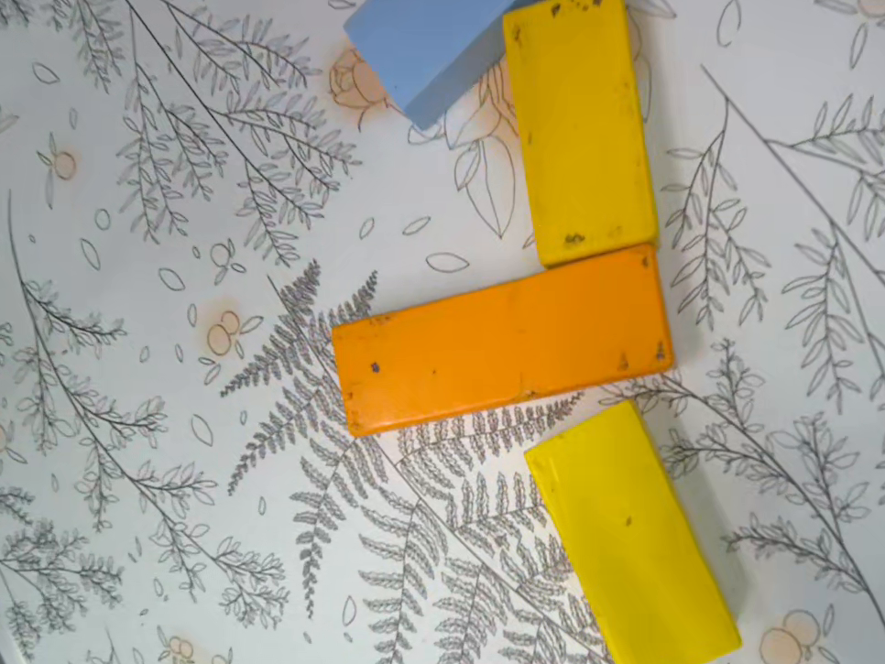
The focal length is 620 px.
Q: Does the orange block located at x=562, y=330 have a width larger than 6 cm? Answer yes or no.
A: No.
Q: Estimate the camera's range to the long yellow block located at x=569, y=51. (Unit: cm)
A: 14.8
Q: Check the length of the orange block located at x=562, y=330. (Unit: cm)
A: 8.6
